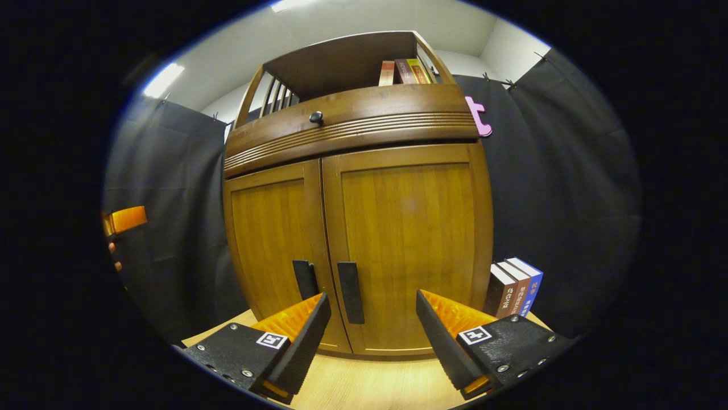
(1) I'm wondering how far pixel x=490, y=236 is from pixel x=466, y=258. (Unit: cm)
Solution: 5.8cm.
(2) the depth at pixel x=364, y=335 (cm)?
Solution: 31.1cm.
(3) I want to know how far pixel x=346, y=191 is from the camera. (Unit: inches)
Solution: 11.8in.
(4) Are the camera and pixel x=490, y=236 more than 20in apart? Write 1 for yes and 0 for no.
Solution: 0
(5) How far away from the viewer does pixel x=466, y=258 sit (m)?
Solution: 0.262m.
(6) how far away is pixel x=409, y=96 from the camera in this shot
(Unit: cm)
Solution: 27.3cm.
